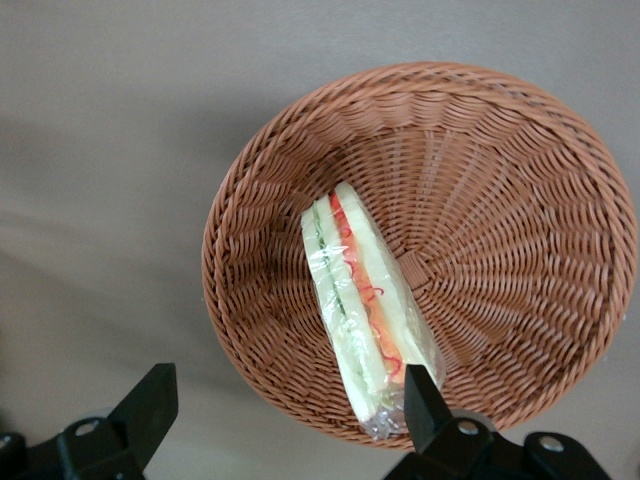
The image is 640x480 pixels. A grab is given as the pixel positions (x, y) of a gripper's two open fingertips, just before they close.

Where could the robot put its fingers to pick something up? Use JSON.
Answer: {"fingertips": [[332, 384], [431, 323]]}

